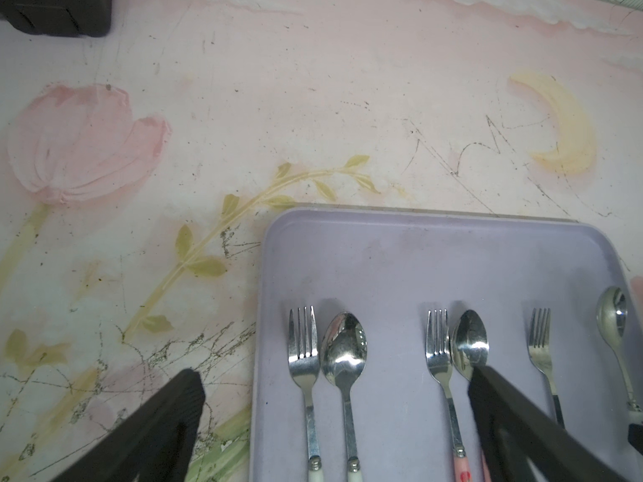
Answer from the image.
Question: Robot, is the spoon at (345,339) under 6 cm from your finger tips? Answer yes or no.
Answer: no

Question: Estimate the left/right move needed to align the gripper with the matching fork at (303,341). Roughly is fine.
Answer: About 3 cm left, I think.

Question: Determine the axial distance between the fingertips and the matching fork at (303,341). Roughly is fine.
Answer: The matching fork at (303,341): 10 cm.

